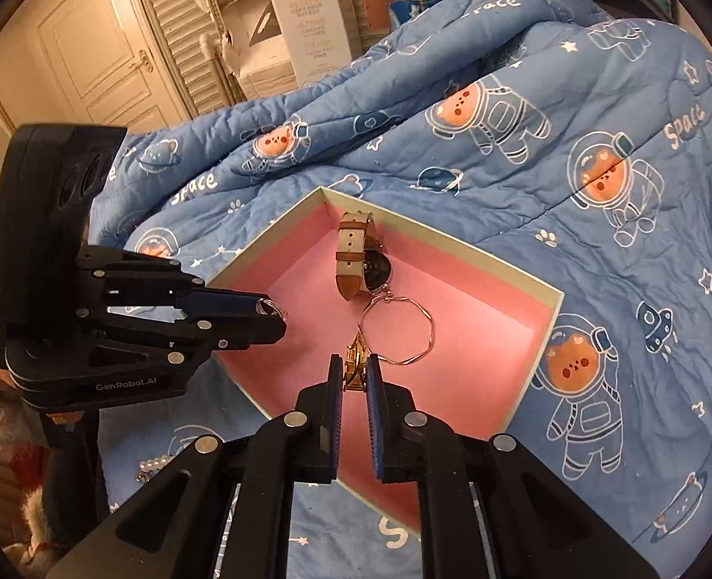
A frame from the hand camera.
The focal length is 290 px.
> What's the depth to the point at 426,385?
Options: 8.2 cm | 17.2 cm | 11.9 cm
17.2 cm
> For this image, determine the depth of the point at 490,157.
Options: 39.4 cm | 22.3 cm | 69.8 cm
22.3 cm
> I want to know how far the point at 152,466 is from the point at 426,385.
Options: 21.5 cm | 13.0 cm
21.5 cm
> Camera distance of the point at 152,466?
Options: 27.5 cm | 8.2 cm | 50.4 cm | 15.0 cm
15.0 cm
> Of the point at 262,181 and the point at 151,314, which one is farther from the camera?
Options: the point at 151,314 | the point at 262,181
the point at 262,181
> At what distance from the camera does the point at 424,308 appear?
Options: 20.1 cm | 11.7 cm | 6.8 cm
20.1 cm
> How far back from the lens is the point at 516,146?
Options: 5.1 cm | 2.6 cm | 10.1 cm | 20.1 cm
20.1 cm
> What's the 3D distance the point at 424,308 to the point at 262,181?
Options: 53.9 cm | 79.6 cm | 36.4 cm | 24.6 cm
24.6 cm
